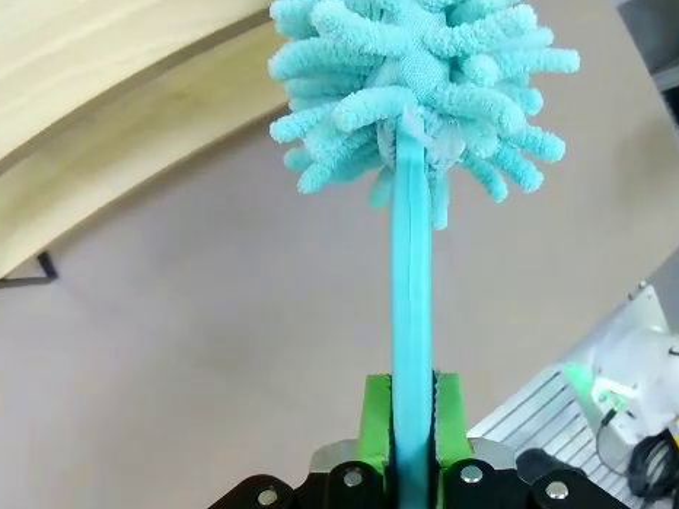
Where along the depth axis is the spot at (452, 492), counting from the camera?
[a] 4 inches [b] 8 inches
Answer: a
I want to know how far the spot at (338, 382) is from the camera.
[a] 10 inches [b] 21 inches
Answer: b
Would the spot at (28, 213) be farther from the viewpoint than the spot at (338, 244)?
[a] No [b] Yes
Answer: a
Seen from the camera, which is farther off, the spot at (225, 60) or the spot at (330, 82)?
[a] the spot at (225, 60) [b] the spot at (330, 82)
Answer: a
Where along the depth axis is the spot at (133, 228), counting from the camera?
[a] 32 inches [b] 19 inches [c] 54 inches [d] 11 inches
Answer: b
Measure how far the spot at (452, 492) and the spot at (28, 213) are from each other.
[a] 13 inches [b] 26 inches [c] 54 inches [d] 111 inches
Answer: a
